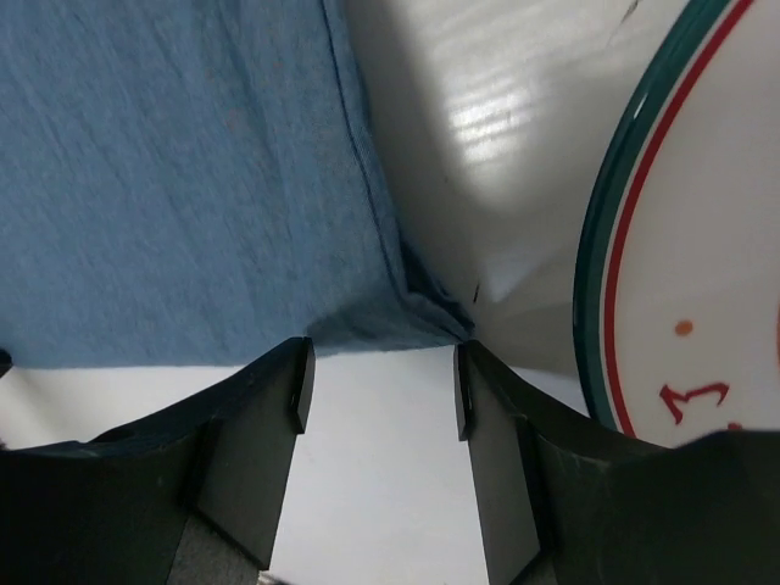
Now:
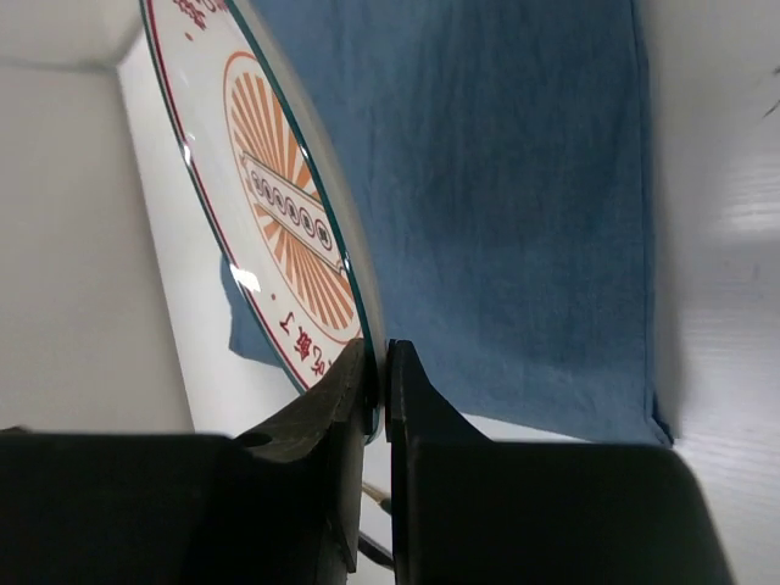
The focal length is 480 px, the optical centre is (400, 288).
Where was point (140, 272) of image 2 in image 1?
out of view
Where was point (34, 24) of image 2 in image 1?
out of view
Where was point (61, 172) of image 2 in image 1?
out of view
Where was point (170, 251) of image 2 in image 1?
out of view
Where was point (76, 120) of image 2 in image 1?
out of view
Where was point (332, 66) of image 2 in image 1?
out of view
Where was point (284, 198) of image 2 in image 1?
out of view
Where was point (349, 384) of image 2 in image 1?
on the gripper
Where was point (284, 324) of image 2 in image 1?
out of view
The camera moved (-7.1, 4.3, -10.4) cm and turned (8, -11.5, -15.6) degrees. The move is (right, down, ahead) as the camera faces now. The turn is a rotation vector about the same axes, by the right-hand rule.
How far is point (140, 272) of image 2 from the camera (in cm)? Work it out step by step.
Match in image 1: out of view, so can't triangulate
Estimated depth ≈ 78.7 cm
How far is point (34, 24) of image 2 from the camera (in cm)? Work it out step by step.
Match in image 1: out of view, so can't triangulate
Estimated depth ≈ 57.7 cm
